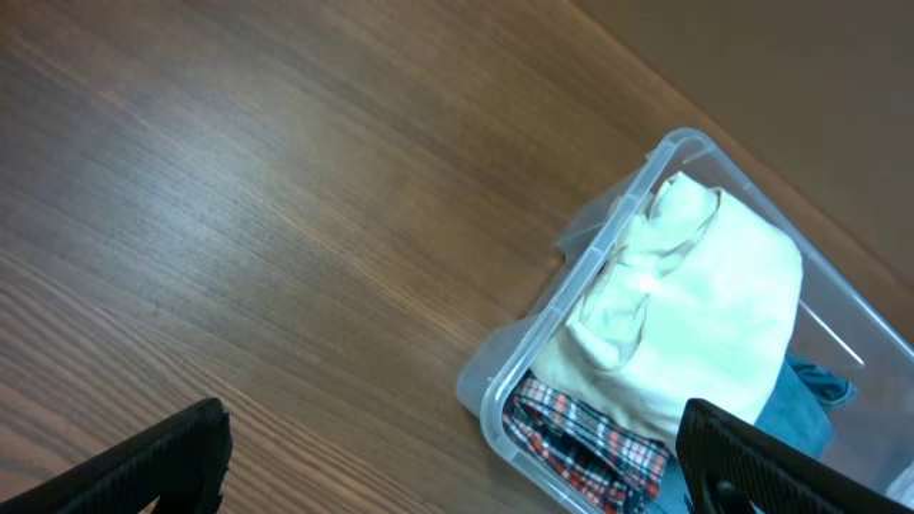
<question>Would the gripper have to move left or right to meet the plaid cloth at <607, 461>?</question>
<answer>Right</answer>
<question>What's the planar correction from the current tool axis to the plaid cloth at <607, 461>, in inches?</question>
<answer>4.5 in to the right / 8.8 in down</answer>
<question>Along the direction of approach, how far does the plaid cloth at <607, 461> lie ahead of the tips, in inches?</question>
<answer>7.0 in</answer>
